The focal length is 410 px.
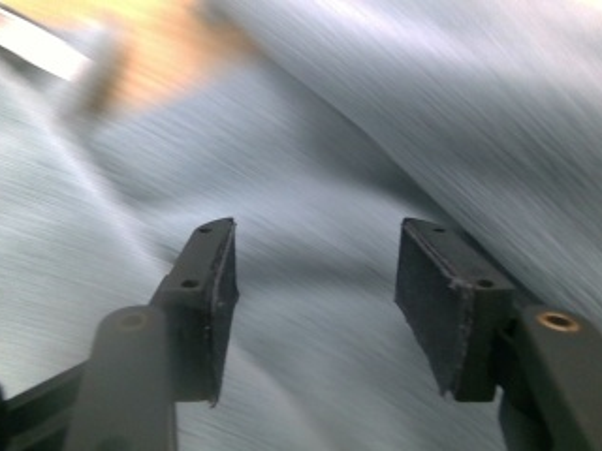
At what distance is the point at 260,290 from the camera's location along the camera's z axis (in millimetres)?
139

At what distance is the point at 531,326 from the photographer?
68 millimetres

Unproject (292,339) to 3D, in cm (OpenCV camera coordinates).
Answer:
(-0.3, 3.7, 13.4)

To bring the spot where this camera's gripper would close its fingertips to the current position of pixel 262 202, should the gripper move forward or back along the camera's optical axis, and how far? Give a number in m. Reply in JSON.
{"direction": "forward", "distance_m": 0.042}

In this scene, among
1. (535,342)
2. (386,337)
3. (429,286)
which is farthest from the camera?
(386,337)

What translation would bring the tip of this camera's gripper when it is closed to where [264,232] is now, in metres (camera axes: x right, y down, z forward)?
(-0.016, -0.004, 0.032)

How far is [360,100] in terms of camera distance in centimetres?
16.6

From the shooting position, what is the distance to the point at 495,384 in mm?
76

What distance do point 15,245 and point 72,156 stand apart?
42 mm

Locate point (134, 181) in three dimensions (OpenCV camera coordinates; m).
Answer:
(-0.068, -0.018, 0.164)

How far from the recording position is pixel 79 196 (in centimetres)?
16.0

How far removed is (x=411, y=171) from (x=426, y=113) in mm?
24

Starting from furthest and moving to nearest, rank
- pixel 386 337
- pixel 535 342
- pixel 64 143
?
pixel 64 143 > pixel 386 337 > pixel 535 342

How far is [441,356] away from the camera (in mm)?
83

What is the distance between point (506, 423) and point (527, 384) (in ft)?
0.036

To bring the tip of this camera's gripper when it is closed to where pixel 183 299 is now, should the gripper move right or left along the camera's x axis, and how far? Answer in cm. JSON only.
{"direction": "left", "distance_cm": 2.4}

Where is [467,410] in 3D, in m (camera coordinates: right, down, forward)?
(0.038, 0.043, 0.096)

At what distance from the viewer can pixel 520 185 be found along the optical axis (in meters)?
0.146

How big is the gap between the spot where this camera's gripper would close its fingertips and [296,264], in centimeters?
3.1

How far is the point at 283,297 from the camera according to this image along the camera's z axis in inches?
5.51

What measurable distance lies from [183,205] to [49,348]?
2.64 inches

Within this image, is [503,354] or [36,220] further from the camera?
[36,220]

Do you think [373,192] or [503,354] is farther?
[373,192]

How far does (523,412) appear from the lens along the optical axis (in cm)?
6.6

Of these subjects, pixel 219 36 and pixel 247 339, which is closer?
pixel 247 339

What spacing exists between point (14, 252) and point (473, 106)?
0.602 ft
